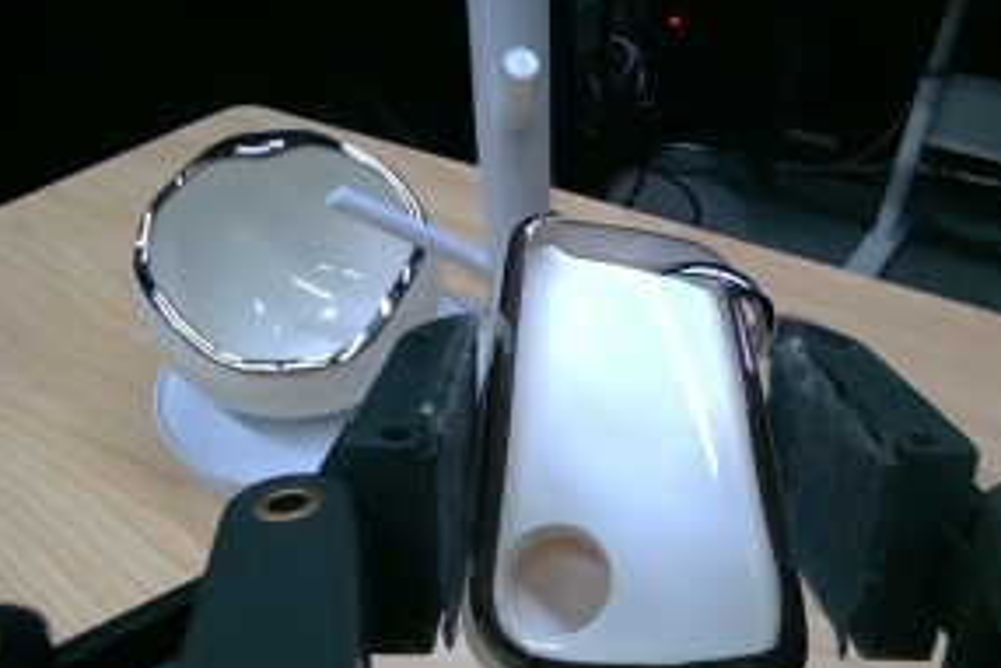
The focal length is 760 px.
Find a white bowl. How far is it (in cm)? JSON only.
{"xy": [288, 292], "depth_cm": 39.3}
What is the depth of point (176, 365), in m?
0.324
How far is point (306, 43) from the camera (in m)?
1.428
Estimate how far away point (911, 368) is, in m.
0.408
